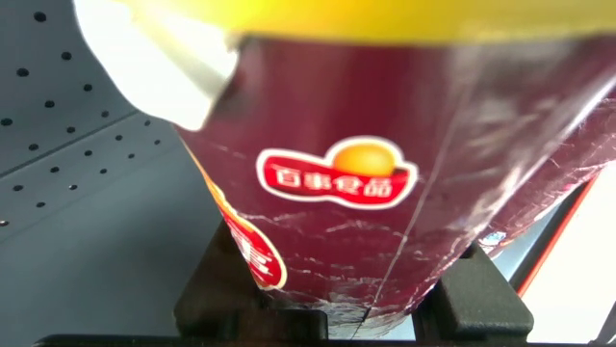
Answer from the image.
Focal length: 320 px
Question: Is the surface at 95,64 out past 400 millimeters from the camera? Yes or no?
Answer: No

